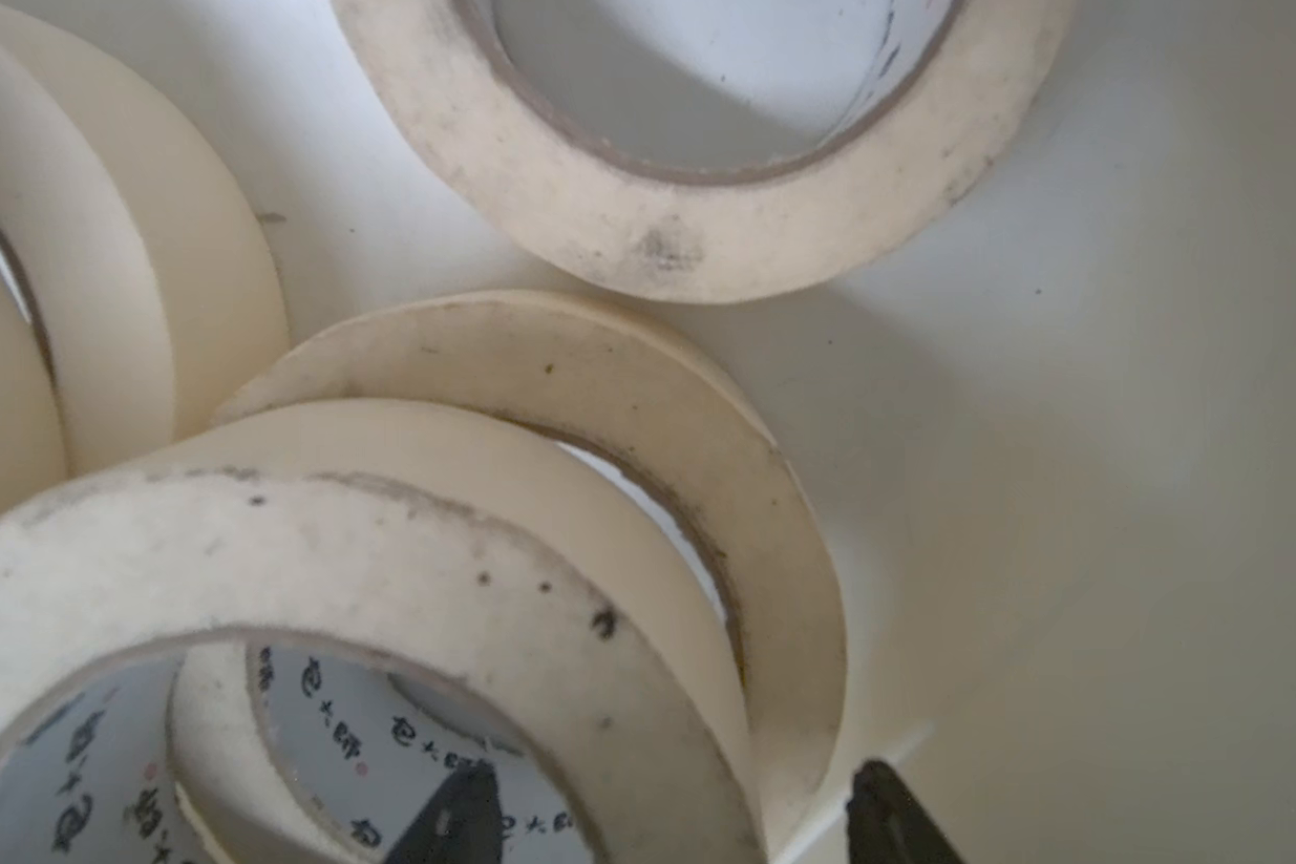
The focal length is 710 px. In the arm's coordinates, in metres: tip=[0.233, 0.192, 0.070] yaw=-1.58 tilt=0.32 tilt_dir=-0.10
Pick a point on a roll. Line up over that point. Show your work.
Roll: at (316, 563)
Where the gripper would land: (669, 808)
Offset right in the image ≈ -0.037 m
Offset up in the image ≈ 0.037 m
Image right, in the arm's axes = (cos(yaw), sin(yaw)) = (cos(-1.58), sin(-1.58)) = (-0.009, -1.000)
Image up, in the arm's axes = (-sin(yaw), cos(yaw)) = (1.000, -0.009)
Move = offset right * image right + offset up * image up = -0.037 * (-0.009, -1.000) + 0.037 * (1.000, -0.009) = (0.037, 0.037) m
Goal = tip + move = (0.233, 0.192) + (0.037, 0.037) = (0.270, 0.229) m
Length of the move = sqrt(0.037^2 + 0.037^2) = 0.052 m
Lined up before the move (within 0.02 m)? 0.052 >= 0.02, so no
